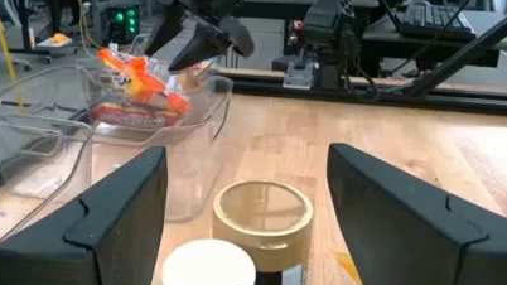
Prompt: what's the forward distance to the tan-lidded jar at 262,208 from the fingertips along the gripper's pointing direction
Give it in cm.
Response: 11.4 centimeters

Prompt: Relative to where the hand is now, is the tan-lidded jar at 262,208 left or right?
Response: right

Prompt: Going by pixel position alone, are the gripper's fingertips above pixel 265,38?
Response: no

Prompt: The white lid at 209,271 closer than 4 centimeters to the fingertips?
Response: no

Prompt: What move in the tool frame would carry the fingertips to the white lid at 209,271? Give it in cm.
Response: left 0.9 centimeters, then down 9.1 centimeters, then forward 5.2 centimeters

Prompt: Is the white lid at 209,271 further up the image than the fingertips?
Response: no

